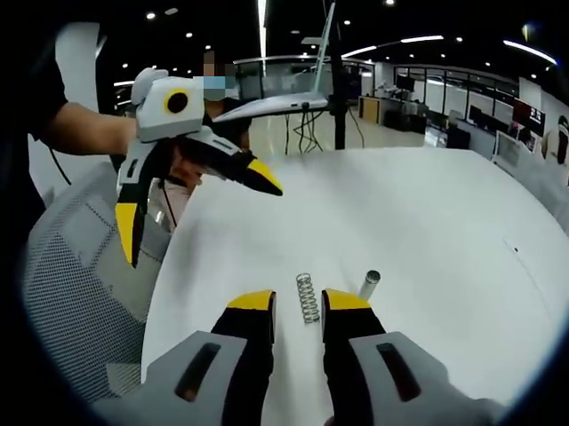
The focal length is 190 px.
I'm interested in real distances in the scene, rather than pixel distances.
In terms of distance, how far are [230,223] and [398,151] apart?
1.742ft

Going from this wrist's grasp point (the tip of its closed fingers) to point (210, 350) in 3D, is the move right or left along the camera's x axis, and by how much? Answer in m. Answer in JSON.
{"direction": "left", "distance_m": 0.035}

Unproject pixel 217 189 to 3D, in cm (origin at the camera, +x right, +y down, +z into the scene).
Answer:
(-15.7, -4.1, 37.2)

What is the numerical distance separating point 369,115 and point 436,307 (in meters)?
5.253

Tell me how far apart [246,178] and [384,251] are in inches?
7.31

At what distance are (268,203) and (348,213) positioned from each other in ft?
0.428

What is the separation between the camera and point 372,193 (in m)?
0.321

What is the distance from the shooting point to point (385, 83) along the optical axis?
439.1cm

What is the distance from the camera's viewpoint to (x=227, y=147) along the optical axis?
19.5cm

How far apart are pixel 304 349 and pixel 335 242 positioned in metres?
0.137

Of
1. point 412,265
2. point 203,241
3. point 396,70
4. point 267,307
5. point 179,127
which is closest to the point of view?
point 267,307

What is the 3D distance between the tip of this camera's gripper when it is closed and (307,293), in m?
0.052

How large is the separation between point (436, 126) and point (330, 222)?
224.09 inches

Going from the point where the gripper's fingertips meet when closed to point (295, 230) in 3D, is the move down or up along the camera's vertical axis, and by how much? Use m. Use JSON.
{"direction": "up", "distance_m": 0.032}

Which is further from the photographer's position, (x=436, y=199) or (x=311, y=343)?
(x=436, y=199)

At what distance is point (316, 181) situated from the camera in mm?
368

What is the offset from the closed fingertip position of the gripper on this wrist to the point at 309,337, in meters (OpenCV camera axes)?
(0.012, 0.053, 0.013)

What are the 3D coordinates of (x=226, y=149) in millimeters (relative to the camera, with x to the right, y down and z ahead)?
(-73, -66, 193)

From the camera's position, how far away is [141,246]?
0.204 m

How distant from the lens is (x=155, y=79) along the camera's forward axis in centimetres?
12.0

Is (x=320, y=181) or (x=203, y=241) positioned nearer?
(x=203, y=241)

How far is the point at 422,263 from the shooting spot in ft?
0.612

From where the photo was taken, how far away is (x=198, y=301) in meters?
0.169

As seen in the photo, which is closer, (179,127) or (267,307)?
(267,307)

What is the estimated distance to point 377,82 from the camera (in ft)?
14.735

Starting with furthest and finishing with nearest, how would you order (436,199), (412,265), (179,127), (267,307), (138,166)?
(436,199) → (412,265) → (179,127) → (138,166) → (267,307)

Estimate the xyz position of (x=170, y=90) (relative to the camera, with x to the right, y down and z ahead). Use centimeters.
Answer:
(-11.4, -11.1, 12.1)
